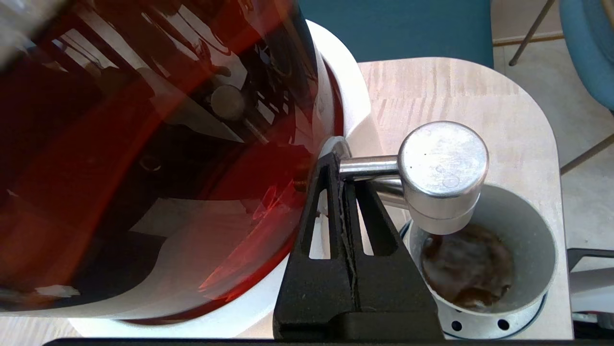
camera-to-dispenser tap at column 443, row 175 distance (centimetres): 8.4
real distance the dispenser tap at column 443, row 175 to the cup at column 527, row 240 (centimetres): 15.5
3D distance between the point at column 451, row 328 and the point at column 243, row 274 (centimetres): 20.9
